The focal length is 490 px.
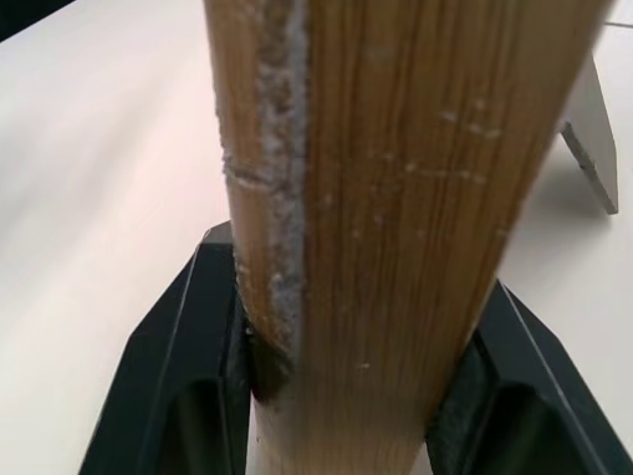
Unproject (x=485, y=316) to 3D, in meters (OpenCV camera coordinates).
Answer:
(0.022, 0.010, 0.065)

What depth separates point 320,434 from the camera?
0.235 feet

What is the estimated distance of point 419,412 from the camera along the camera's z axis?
0.068 m

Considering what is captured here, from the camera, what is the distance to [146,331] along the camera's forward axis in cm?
6.1

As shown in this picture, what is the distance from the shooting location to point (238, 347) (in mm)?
61

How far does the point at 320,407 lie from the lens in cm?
6.7

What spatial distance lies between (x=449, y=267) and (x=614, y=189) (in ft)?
0.377

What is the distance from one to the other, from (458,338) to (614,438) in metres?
0.021

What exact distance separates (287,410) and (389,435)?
15 mm

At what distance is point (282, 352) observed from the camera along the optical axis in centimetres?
6.1

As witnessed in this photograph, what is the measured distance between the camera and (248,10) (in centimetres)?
4.2

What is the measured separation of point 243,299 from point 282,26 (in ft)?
0.108

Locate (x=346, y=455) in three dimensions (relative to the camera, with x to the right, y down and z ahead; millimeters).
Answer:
(4, 33, 76)

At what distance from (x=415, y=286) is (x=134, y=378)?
34 mm

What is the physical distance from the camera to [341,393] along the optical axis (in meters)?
0.065

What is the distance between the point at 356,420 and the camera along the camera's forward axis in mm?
69

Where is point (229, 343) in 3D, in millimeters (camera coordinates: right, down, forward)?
(-10, 13, 59)
